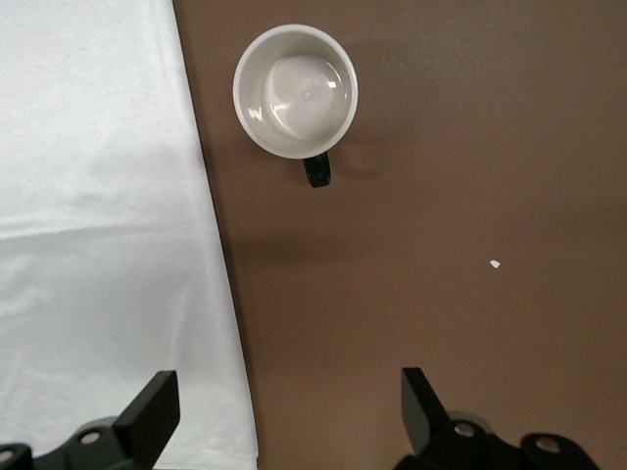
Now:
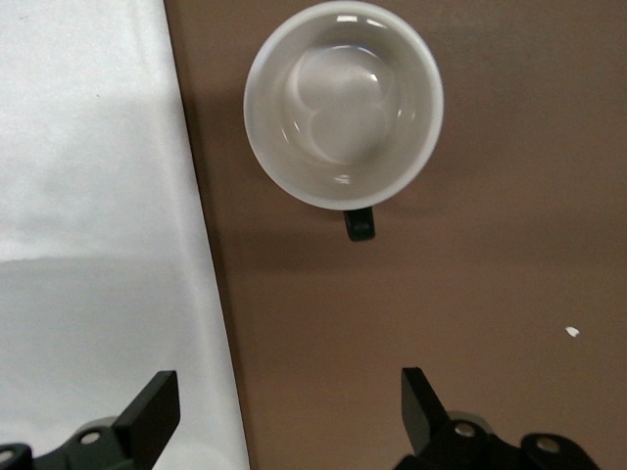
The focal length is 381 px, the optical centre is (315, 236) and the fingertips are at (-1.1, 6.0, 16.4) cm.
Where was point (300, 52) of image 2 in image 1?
[272, 62]
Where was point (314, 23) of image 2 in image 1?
[275, 40]
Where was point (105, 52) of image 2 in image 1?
[137, 69]
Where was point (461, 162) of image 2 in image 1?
[393, 133]
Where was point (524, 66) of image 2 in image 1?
[429, 63]
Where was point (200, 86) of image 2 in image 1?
[205, 90]
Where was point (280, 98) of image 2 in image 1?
[261, 94]
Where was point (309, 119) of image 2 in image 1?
[283, 110]
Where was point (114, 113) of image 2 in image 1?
[143, 112]
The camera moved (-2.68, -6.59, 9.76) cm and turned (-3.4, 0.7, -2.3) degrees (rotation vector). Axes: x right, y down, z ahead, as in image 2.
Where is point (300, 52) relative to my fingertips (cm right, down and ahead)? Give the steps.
Same point in image 1: (272, 62)
Lens distortion: small
With the camera's turn undone = (272, 62) rotated by (3.4, -0.7, 2.3) degrees = (274, 32)
Shift in x = 274 − 300 = -26 px
Pixels from centre = 274 − 315 = -41 px
Depth = (focal length × move right − pixels from centre × move ahead) / shift = (381 × (-2.68) − (-41) × 9.76) / (-26) = (-1021.08 − (-400.16)) / (-26) = -620.92 / (-26) = 23.9 cm
Right of the camera = (x − centre x) × depth / focal length = (300 − 315) × 23.9 / 381 = -0.9 cm
Down from the camera = (y − centre y) × depth / focal length = (52 − 236) × 23.9 / 381 = -11.5 cm
From the fingertips = (right, down, depth) − fingertips = (-0.9, -11.5, 23.9) − (-1.1, 6.0, 16.4) = (0.2, -17.5, 7.5) cm
Would closing now pinch that exact spot? no
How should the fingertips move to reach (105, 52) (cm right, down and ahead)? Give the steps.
Same point in image 1: (137, 69)
Lens distortion: small
With the camera's turn undone = (137, 69) rotated by (3.4, -0.7, 2.3) degrees = (134, 33)
Shift in x = 134 − 105 = 29 px
Pixels from centre = 134 − 315 = -181 px
Depth = (focal length × move right − pixels from centre × move ahead) / shift = (381 × (-2.68) − (-181) × 9.76) / 29 = (-1021.08 − (-1766.56)) / 29 = 745.48 / 29 = 25.7 cm
Right of the camera ≈ -14.4 cm
Down from the camera ≈ -12.6 cm
From the fingertips = (right, down, depth) − fingertips = (-14.4, -12.6, 25.7) − (-1.1, 6.0, 16.4) = (-13.3, -18.6, 9.3) cm
Would closing now pinch that exact spot? no
